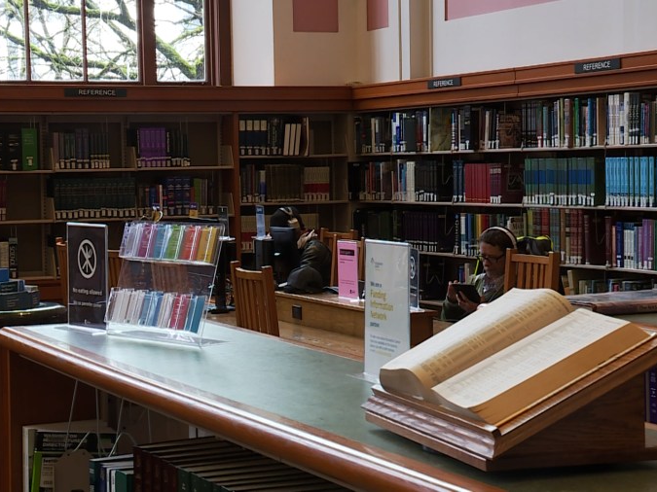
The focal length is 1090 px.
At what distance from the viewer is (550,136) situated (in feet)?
25.3

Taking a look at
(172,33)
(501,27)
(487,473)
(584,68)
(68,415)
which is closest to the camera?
(487,473)

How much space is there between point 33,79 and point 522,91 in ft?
14.6

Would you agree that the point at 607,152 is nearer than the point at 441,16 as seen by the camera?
Yes

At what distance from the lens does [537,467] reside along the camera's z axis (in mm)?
1284

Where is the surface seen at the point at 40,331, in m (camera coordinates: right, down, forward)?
(-0.71, 0.21, 2.66)

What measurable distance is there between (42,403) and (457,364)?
5.15 ft

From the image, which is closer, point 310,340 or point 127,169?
point 310,340

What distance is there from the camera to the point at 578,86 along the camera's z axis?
7355mm

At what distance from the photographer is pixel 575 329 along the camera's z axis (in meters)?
1.43

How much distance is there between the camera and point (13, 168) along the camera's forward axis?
8.93 meters

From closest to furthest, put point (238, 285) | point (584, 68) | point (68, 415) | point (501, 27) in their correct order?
point (68, 415)
point (238, 285)
point (584, 68)
point (501, 27)

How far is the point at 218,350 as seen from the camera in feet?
7.70

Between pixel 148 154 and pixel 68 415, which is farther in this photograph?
pixel 148 154

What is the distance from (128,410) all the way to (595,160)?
17.1 ft

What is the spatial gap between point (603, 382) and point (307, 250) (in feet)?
18.7

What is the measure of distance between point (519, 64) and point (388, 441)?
24.0 ft

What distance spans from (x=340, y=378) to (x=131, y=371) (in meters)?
0.39

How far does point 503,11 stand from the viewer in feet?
28.2

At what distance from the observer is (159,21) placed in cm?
1023

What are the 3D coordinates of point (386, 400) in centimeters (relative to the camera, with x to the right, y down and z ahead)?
(8, 21, 149)

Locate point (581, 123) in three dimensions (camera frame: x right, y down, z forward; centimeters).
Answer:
(171, -83, 741)

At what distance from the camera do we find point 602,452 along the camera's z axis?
4.32 ft
